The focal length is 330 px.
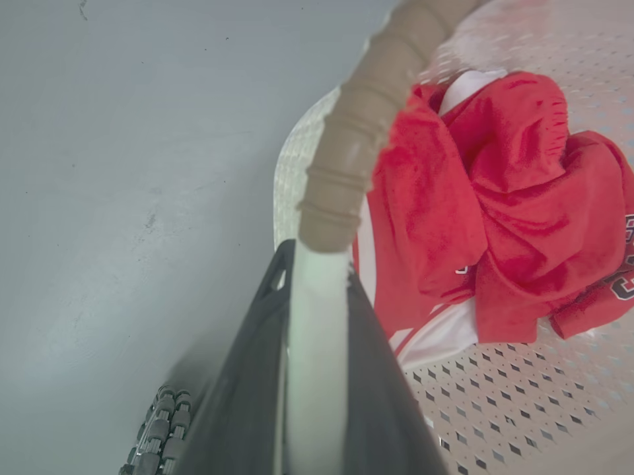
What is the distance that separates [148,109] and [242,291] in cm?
27.7

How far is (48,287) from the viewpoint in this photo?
1.352 ft

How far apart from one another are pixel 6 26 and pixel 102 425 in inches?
21.44

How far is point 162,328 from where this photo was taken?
17.97 inches

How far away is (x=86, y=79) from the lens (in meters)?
0.389

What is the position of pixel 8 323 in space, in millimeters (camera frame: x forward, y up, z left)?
(408, -113, 402)

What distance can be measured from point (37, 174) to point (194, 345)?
301mm

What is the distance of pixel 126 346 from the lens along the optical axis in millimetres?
447

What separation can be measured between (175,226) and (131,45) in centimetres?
23.9

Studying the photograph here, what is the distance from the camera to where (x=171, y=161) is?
16.68 inches

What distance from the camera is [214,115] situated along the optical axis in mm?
427

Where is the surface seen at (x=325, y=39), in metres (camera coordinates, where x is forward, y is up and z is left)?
(0.434, 0.272, -0.011)

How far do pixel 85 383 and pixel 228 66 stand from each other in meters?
0.476

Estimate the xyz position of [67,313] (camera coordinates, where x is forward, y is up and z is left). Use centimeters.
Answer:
(42.3, -10.1, 33.0)

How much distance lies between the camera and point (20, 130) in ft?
1.249

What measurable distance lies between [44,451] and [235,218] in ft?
1.395

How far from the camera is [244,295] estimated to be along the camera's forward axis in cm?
48.0

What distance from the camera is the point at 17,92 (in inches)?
14.80
